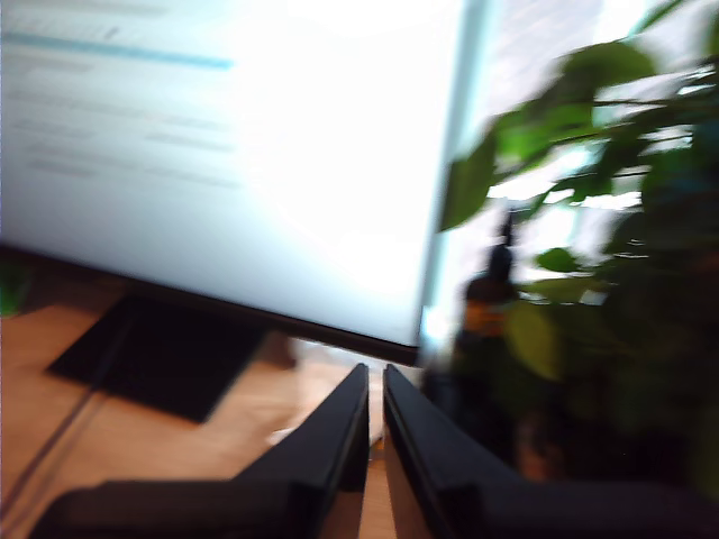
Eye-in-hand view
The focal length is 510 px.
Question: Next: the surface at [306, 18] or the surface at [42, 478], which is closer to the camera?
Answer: the surface at [306, 18]

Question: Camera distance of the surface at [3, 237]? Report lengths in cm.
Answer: about 46.9 centimetres

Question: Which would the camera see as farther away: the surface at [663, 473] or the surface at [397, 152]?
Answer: the surface at [663, 473]

